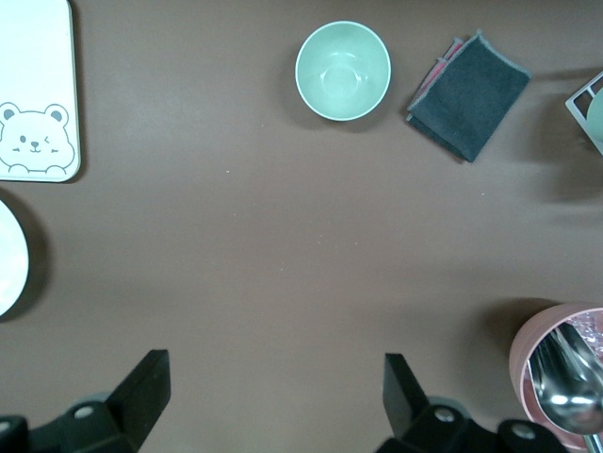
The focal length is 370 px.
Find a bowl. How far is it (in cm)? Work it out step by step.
Position in the image: (342, 65)
Opposite edges: (295, 70), (390, 70)
Apparent size = 390 - 295 = 95 px
True size ≈ 12.1 cm
Depth = focal length × true size / apparent size = 370 × 12.1 / 95 = 47.1 cm
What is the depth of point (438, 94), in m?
0.49
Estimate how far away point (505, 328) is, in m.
0.55
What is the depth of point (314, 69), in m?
0.48
